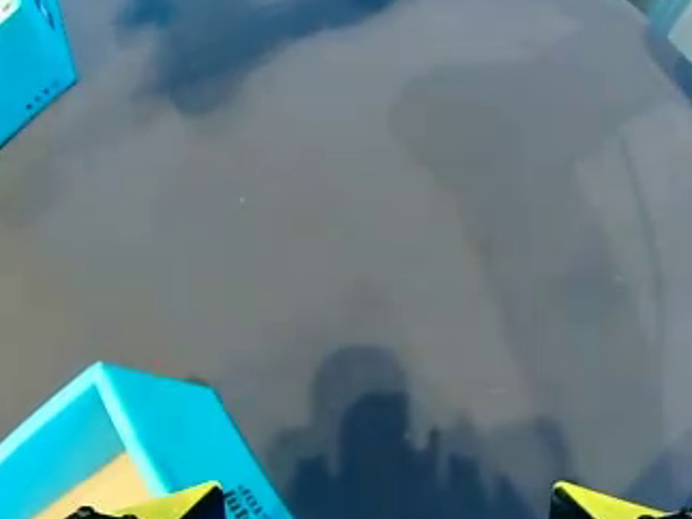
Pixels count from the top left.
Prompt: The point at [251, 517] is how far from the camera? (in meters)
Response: Approximately 0.224 m.

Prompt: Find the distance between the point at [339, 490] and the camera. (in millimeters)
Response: Approximately 288 mm.

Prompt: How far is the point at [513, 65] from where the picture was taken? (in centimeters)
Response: Approximately 40.5 cm.

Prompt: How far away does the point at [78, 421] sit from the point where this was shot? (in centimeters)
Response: Approximately 20.5 cm.

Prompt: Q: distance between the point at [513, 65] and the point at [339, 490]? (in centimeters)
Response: Approximately 41.4 cm.

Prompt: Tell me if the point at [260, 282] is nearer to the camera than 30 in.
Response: Yep.

